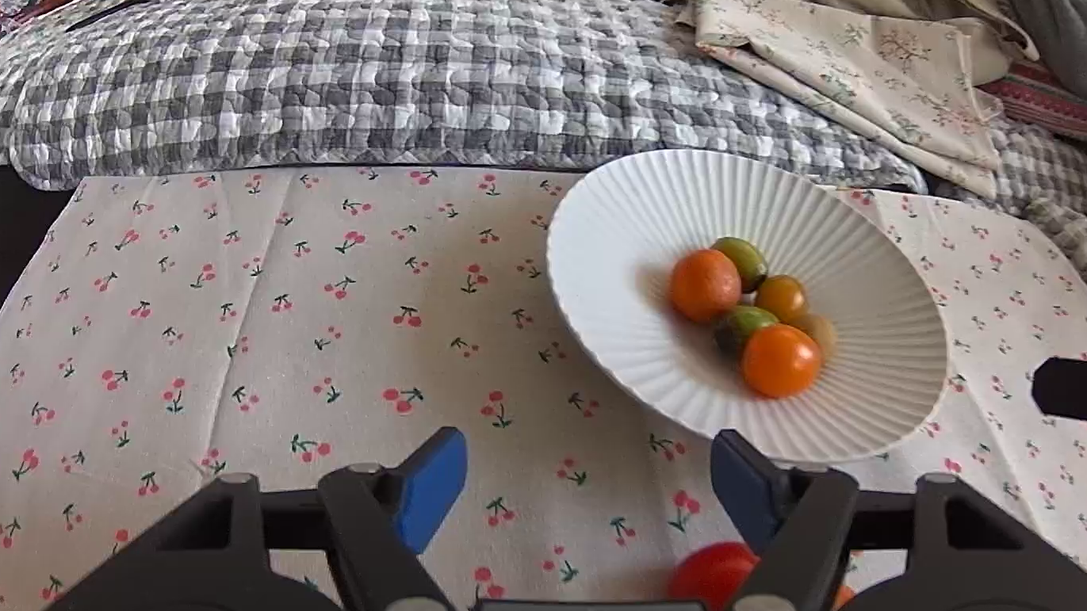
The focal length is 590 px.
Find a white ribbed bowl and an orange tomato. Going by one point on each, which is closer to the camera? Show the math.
White ribbed bowl: pixel (638, 212), depth ≈ 32.1 cm
Orange tomato: pixel (779, 360), depth ≈ 24.9 cm
Comparison: 24.9 < 32.1
Closer: orange tomato
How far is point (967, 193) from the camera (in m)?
0.434
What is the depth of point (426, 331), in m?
0.275
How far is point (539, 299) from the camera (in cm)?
30.0
